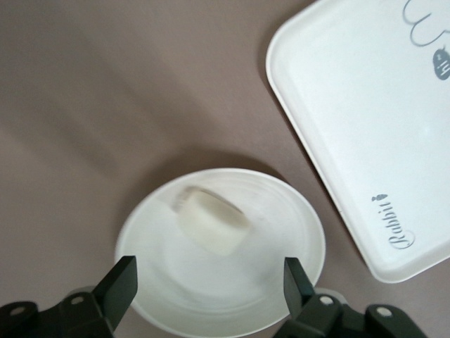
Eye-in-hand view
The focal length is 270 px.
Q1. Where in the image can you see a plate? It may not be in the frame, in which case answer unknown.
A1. x=281, y=240

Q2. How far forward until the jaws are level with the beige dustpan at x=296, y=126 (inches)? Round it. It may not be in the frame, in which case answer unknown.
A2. unknown

